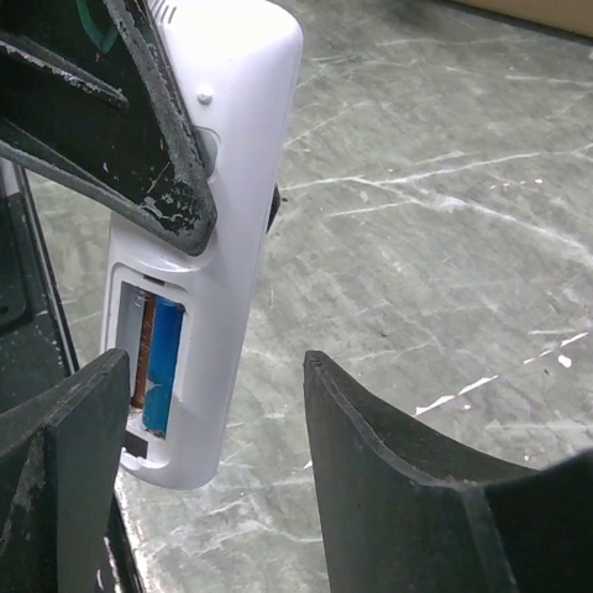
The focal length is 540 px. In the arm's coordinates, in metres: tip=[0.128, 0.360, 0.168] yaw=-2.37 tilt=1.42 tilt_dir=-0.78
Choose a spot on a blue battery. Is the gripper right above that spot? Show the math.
Blue battery: at (168, 314)
Spot straight below the gripper: (213, 361)
Error right in the picture ~ -0.011 m
Error up in the picture ~ 0.010 m
Picture right, in the arm's axes = (cos(yaw), sin(yaw)) = (cos(-2.37), sin(-2.37)) = (-0.717, -0.697)
Picture up, in the arm's axes = (-sin(yaw), cos(yaw)) = (0.697, -0.717)
Move = error right * picture right + error up * picture up = -0.011 * (-0.717, -0.697) + 0.010 * (0.697, -0.717) = (0.015, 0.000) m
New position = tip + move = (0.128, 0.360) + (0.015, 0.000) = (0.143, 0.360) m
Length of the move = sqrt(0.015**2 + 0.000**2) = 0.015 m
Lined up (within 0.02 m)? 0.015 < 0.02, so yes
